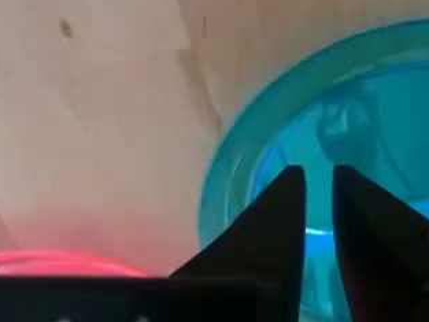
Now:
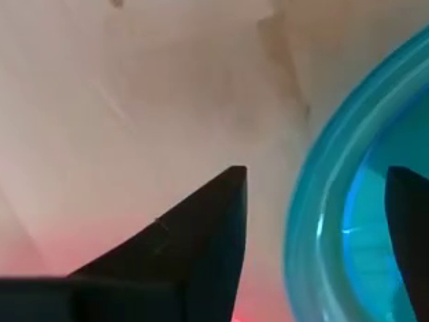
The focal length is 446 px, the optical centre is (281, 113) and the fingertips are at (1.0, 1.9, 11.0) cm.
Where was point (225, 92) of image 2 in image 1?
[153, 105]
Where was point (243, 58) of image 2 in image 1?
[166, 78]
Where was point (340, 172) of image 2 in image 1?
[240, 165]
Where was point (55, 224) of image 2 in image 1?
[23, 209]
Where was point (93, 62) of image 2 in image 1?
[50, 79]
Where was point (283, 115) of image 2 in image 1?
[200, 125]
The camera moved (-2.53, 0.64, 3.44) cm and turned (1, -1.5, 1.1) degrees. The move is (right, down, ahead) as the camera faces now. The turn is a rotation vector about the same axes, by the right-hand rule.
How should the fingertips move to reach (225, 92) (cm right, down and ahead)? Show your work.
In image 1: (153, 105)
Lens distortion: small
Corrected for the turn = (153, 105) rotated by (-1, 1.5, -1.1) degrees = (166, 115)
Disparity in x = 166 - 225 = -59 px
Pixels from centre = 166 - 281 = -115 px
Depth = (focal length * move right - pixels from centre * move ahead) / disparity = (446 * (-2.53) - (-115) * 3.44) / (-59) = (-1128.38 - (-395.6)) / (-59) = -732.78 / (-59) = 12.4 cm
Right of the camera = (x - centre x) * depth / focal length = (225 - 281) * 12.4 / 446 = -1.6 cm
Down from the camera = (y - centre y) * depth / focal length = (92 - 113) * 12.4 / 446 = -0.6 cm
Offset = (right, down, depth) - fingertips = (-1.6, -0.6, 12.4) - (1.0, 1.9, 11.0) = (-2.6, -2.5, 1.4) cm
Between the fingers? no
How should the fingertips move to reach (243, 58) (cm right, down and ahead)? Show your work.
In image 1: (166, 78)
Lens distortion: small
Corrected for the turn = (166, 78) rotated by (-1, 1.5, -1.1) degrees = (178, 88)
Disparity in x = 178 - 243 = -65 px
Pixels from centre = 178 - 281 = -103 px
Depth = (focal length * move right - pixels from centre * move ahead) / disparity = (446 * (-2.53) - (-103) * 3.44) / (-65) = (-1128.38 - (-354.32)) / (-65) = -774.06 / (-65) = 11.9 cm
Right of the camera = (x - centre x) * depth / focal length = (243 - 281) * 11.9 / 446 = -1.0 cm
Down from the camera = (y - centre y) * depth / focal length = (58 - 113) * 11.9 / 446 = -1.5 cm
Offset = (right, down, depth) - fingertips = (-1.0, -1.5, 11.9) - (1.0, 1.9, 11.0) = (-2.0, -3.4, 0.9) cm
Between the fingers? no
